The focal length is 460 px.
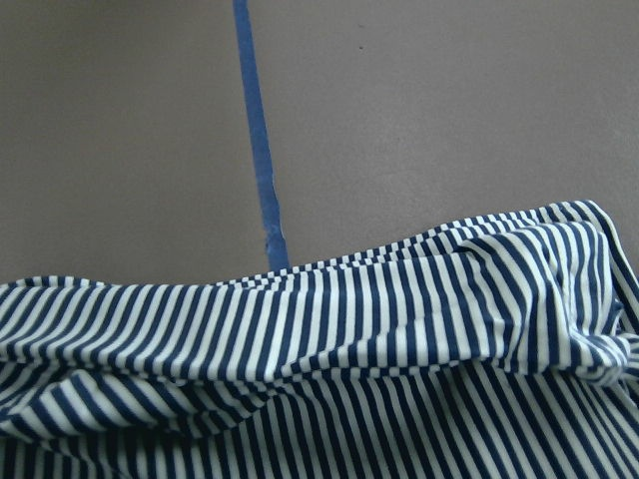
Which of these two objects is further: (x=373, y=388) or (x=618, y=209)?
(x=618, y=209)

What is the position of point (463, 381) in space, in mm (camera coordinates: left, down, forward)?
(-57, 57, 185)

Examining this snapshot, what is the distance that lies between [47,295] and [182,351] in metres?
0.075

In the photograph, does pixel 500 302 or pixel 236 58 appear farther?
pixel 236 58

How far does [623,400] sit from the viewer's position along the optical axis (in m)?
0.186

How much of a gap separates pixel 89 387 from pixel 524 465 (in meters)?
0.166

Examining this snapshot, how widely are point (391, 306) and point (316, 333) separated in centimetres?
3.5

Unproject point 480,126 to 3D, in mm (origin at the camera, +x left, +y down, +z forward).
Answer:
(-93, -65, 269)

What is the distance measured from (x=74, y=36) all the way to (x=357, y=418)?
0.990 feet

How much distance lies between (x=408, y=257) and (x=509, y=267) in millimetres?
47

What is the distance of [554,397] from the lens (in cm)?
18.3

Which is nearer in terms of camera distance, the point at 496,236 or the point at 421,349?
the point at 421,349

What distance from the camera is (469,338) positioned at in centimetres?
17.8

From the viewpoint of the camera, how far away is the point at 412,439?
17.9 centimetres

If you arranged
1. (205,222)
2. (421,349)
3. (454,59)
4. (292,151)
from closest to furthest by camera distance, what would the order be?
(421,349), (205,222), (292,151), (454,59)

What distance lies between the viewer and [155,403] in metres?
0.174

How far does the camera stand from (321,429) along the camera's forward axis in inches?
7.07

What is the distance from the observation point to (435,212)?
9.47 inches

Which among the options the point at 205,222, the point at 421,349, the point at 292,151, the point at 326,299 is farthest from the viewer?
the point at 292,151

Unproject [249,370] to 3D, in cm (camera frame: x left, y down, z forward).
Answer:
(2.8, 5.1, 17.7)

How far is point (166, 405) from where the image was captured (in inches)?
6.88

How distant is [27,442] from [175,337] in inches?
2.66

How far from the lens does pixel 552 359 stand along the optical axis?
0.583 feet
